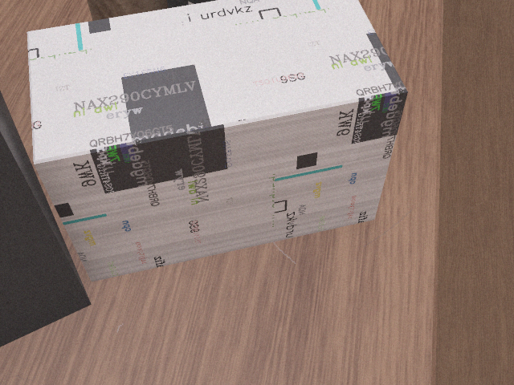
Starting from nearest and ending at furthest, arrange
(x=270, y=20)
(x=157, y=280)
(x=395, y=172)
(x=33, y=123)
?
(x=33, y=123), (x=270, y=20), (x=157, y=280), (x=395, y=172)

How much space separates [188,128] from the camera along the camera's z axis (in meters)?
0.201

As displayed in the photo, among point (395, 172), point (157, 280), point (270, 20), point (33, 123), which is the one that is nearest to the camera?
point (33, 123)

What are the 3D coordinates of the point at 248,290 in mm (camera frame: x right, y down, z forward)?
(-3, 41, 257)

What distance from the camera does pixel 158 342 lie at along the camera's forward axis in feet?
0.800

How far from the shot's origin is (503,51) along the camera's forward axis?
1.476 meters

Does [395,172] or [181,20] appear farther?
[395,172]

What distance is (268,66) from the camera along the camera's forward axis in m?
0.217

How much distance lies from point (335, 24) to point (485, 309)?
97.8 centimetres

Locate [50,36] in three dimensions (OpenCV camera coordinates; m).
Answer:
(-0.076, -0.057, 0.228)

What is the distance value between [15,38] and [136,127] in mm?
188

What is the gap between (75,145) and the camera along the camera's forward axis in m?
0.197

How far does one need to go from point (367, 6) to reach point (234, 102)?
188 mm

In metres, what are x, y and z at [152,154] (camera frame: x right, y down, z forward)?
(-0.034, -0.013, 0.204)

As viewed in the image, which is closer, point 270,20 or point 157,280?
point 270,20

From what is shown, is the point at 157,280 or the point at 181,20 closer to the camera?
the point at 181,20

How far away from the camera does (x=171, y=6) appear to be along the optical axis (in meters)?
0.277

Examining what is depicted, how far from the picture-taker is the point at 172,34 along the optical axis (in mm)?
228

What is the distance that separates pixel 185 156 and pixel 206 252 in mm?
65

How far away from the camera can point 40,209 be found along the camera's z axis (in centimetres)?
19.7

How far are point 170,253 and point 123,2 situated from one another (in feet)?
0.410

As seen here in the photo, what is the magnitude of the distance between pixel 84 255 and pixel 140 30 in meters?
0.089

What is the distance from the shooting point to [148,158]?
8.08 inches
